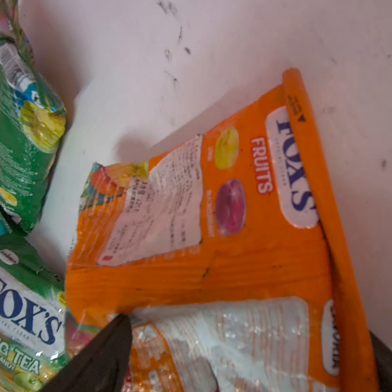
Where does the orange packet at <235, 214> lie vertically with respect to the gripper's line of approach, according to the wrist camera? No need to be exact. 0.04 meters up in the tool frame.
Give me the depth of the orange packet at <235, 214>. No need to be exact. The camera is 0.09 meters from the orange packet at <235, 214>.
